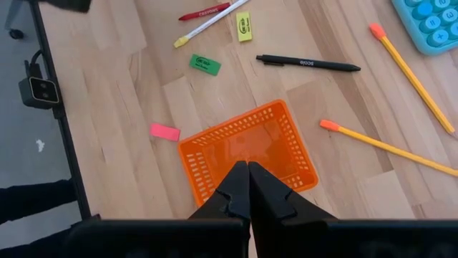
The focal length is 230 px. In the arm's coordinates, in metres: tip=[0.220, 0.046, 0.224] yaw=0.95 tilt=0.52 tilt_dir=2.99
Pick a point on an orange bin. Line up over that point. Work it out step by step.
Orange bin: at (246, 155)
Going straight down, the gripper lands at: (273, 159)
Gap right in the picture ≈ -0.040 m
Gap up in the picture ≈ 0.006 m
Picture right, in the arm's axes = (cos(yaw), sin(yaw)) = (cos(0.95), sin(0.95)) = (0.582, 0.813)
Picture up, in the arm's axes = (-sin(yaw), cos(yaw)) = (-0.813, 0.582)
Move = gap right × picture right + gap up × picture up = -0.040 × (0.582, 0.813) + 0.006 × (-0.813, 0.582) = (-0.028, -0.029) m
Goal = tip + move = (0.220, 0.046) + (-0.028, -0.029) = (0.192, 0.017) m
Length of the move = √((-0.028)² + (-0.029)²) = 0.040 m
Lined up already (within 0.02 m)? 0.040 ≥ 0.02, so no
